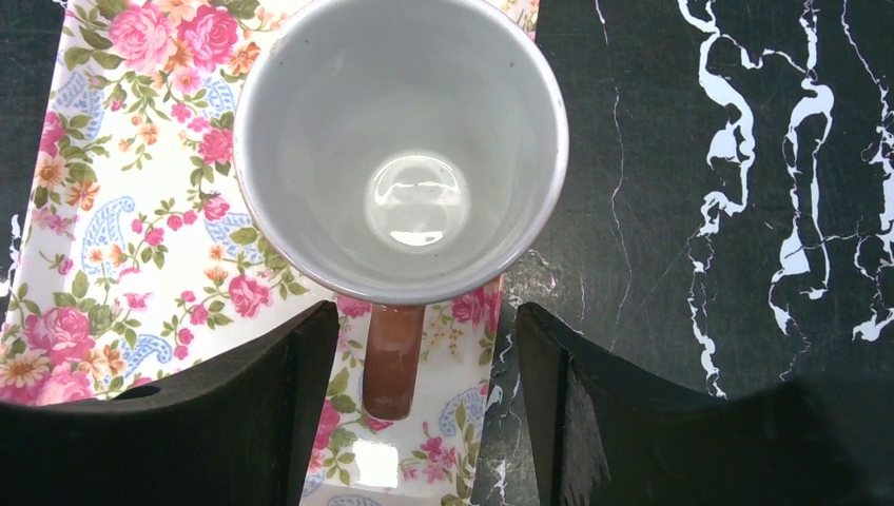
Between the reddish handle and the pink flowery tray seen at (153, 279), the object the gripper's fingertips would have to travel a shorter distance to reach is the reddish handle.
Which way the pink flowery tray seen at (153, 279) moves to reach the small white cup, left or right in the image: right.
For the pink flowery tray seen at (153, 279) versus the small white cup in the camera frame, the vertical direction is down.
